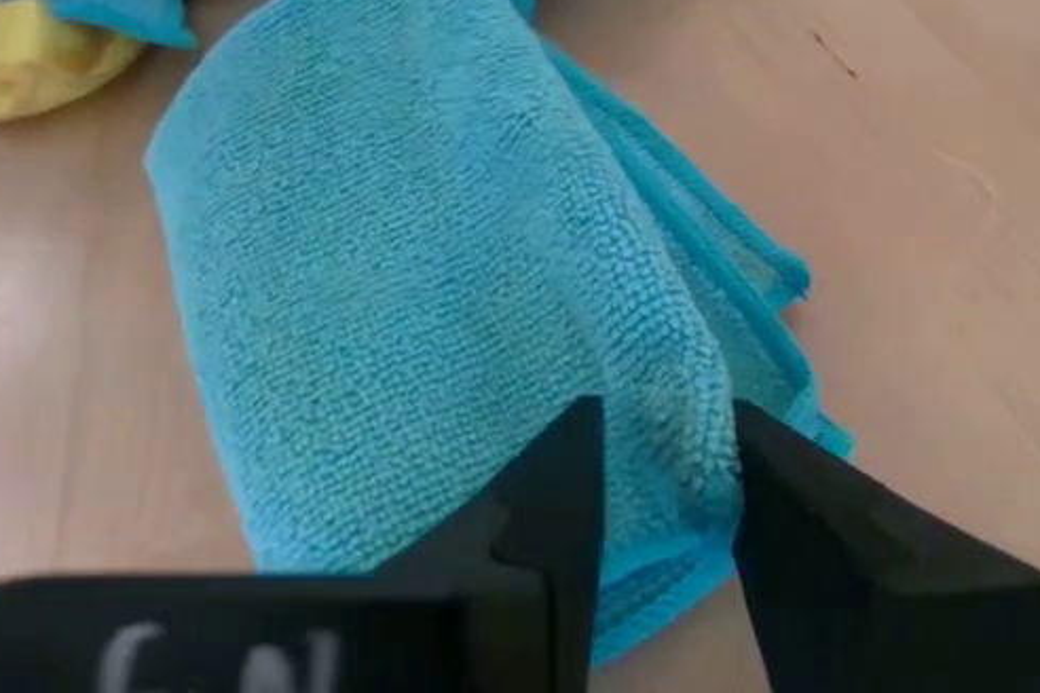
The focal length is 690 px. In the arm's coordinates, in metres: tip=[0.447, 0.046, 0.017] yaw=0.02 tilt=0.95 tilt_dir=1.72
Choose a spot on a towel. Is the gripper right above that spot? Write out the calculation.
Towel: at (463, 258)
Where the gripper would land: (673, 430)
Offset right in the picture ≈ -0.035 m
Offset up in the picture ≈ 0.031 m
Picture right, in the arm's axes = (cos(yaw), sin(yaw)) = (cos(0.02), sin(0.02)) = (1.000, 0.020)
Picture up, in the arm's axes = (-sin(yaw), cos(yaw)) = (-0.020, 1.000)
Move = offset right × picture right + offset up × picture up = -0.035 × (1.000, 0.020) + 0.031 × (-0.020, 1.000) = (-0.036, 0.030) m
Goal = tip + move = (0.447, 0.046) + (-0.036, 0.030) = (0.411, 0.076) m
Length of the move = √((-0.036)² + 0.030²) = 0.047 m
Lined up (within 0.02 m)? 0.047 ≥ 0.02, so no
